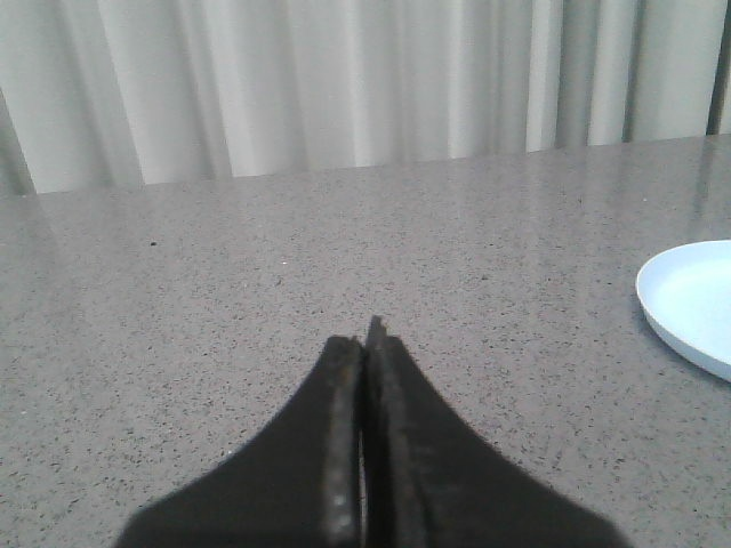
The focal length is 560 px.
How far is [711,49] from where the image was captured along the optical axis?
72.5 cm

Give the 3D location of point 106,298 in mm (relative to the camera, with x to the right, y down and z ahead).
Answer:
(-232, 45, 503)

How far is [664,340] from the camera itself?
0.375 m

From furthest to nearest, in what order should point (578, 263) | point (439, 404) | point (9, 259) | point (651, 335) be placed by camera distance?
point (9, 259)
point (578, 263)
point (651, 335)
point (439, 404)

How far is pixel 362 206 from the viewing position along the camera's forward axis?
64.8 cm

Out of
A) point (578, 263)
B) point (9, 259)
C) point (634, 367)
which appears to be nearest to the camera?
point (634, 367)

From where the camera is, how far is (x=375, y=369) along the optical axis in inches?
4.20

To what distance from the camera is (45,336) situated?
45.5 centimetres

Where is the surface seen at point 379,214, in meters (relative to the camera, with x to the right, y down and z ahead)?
(0.015, -0.039, 0.623)

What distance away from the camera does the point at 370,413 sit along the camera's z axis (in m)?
0.104

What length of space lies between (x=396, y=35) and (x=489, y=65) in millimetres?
128

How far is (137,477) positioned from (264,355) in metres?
0.117

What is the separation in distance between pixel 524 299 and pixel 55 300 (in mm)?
411

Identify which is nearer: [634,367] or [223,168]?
[634,367]

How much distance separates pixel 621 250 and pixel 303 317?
0.287m

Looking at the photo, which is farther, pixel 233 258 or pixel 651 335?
pixel 233 258

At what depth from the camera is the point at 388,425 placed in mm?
86

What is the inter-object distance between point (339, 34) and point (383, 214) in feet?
0.851

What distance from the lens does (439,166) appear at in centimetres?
75.5

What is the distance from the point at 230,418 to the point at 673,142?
686 mm

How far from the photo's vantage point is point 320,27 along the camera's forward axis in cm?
71.9

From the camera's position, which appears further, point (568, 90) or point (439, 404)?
point (568, 90)

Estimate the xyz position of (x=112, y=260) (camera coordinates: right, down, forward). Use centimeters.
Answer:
(-25.9, 1.2, 57.4)
